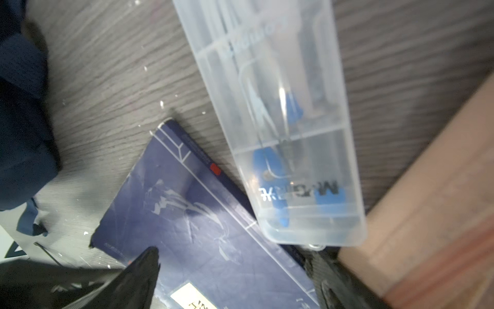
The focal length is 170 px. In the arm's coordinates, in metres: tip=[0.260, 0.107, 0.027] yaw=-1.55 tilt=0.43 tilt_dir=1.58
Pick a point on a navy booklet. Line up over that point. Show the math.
Navy booklet: pixel (177, 208)
Going straight down, the gripper lands at: (240, 243)
Offset right in the image ≈ -0.040 m
Offset up in the image ≈ 0.013 m
Image right, in the arm's axes = (cos(yaw), sin(yaw)) = (cos(-1.55), sin(-1.55)) = (0.021, -1.000)
Image up, in the arm's axes = (-sin(yaw), cos(yaw)) = (1.000, 0.021)
Move = offset right × image right + offset up × image up = -0.040 × (0.021, -1.000) + 0.013 × (1.000, 0.021) = (0.012, 0.040) m
New position = tip + move = (0.260, 0.107) + (0.012, 0.040) = (0.272, 0.147) m
Distance to move = √(0.012² + 0.040²) = 0.042 m
Lined up already (within 0.02 m)? 0.042 ≥ 0.02, so no
